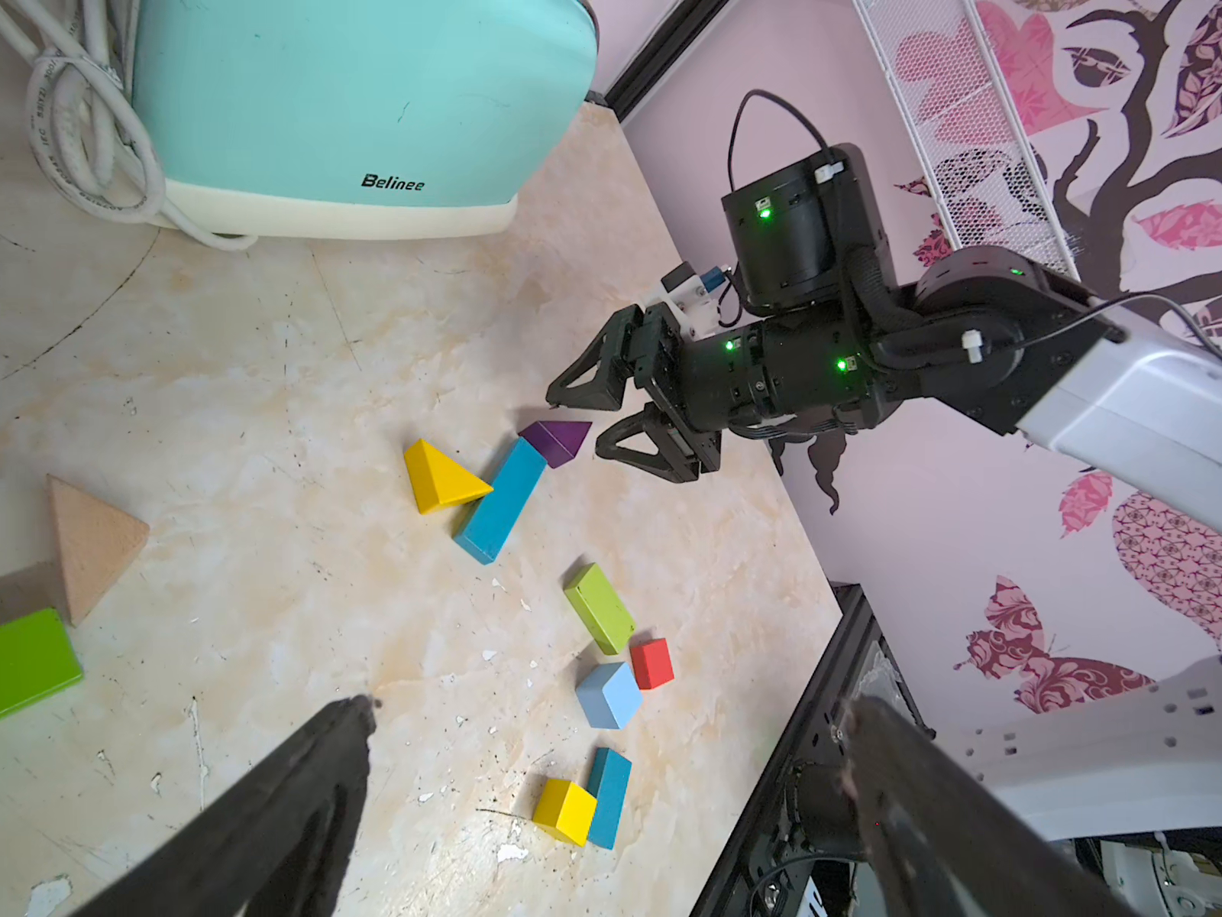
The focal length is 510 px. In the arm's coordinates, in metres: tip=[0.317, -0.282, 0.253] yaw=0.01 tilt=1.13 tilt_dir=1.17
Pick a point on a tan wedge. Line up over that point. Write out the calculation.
Tan wedge: pixel (92, 541)
Where the gripper would land: (287, 740)
Error right in the image ≈ -0.097 m
Error up in the image ≈ 0.066 m
Image right, in the arm's axes = (cos(yaw), sin(yaw)) = (cos(0.01), sin(0.01)) = (1.000, 0.010)
Image up, in the arm's axes = (-sin(yaw), cos(yaw)) = (-0.010, 1.000)
Move = error right × image right + error up × image up = -0.097 × (1.000, 0.010) + 0.066 × (-0.010, 1.000) = (-0.098, 0.065) m
Target = tip + move = (0.317, -0.282) + (-0.098, 0.065) = (0.219, -0.217) m
Distance to move = √((-0.098)² + 0.065²) = 0.118 m
Lined up before moving (within 0.02 m)? 0.118 ≥ 0.02, so no
